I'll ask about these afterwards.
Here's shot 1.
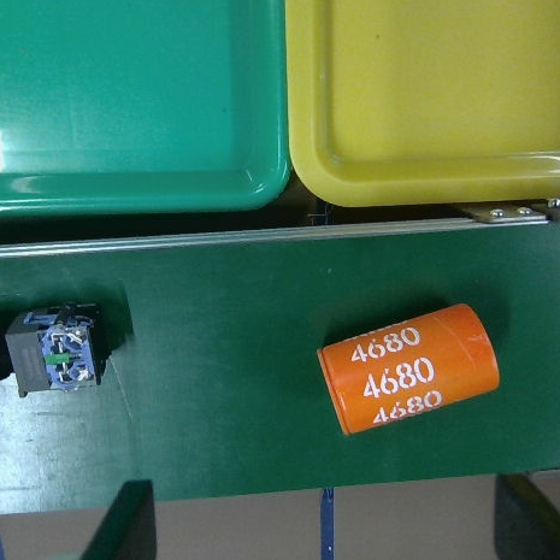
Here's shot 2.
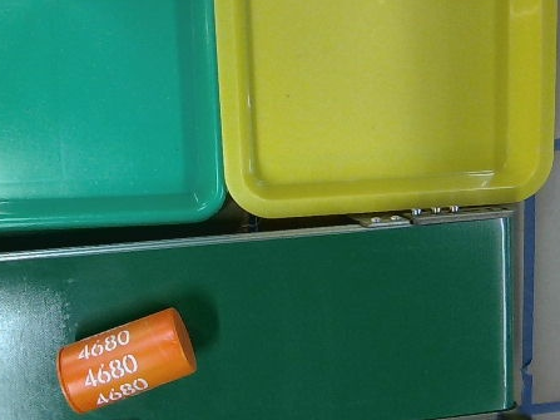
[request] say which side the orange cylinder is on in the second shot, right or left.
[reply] Left.
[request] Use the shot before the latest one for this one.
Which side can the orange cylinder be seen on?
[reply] Right.
